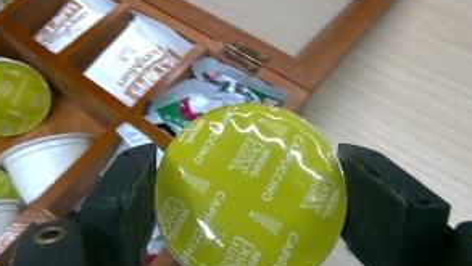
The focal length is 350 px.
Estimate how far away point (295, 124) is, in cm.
8.8
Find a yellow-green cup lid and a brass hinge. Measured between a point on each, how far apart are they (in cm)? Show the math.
Yellow-green cup lid: at (250, 199), depth ≈ 8.4 cm
Brass hinge: at (242, 54), depth ≈ 19.7 cm
Gap across the image ≈ 6.4 cm
Depth gap = 19.7 - 8.4 = 11.3 cm
Distance = √(gap across the image² + depth gap²) = √(6.4² + 11.3²) = 13.0 cm
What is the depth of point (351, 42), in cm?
21.1
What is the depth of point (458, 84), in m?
0.240
